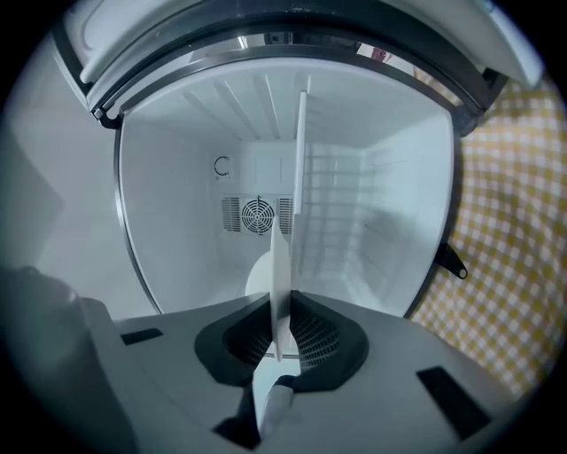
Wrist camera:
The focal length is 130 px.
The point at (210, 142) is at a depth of 0.243 m.
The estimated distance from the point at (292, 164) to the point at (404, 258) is 0.274 m.
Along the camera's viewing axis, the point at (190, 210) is 0.251 m out.
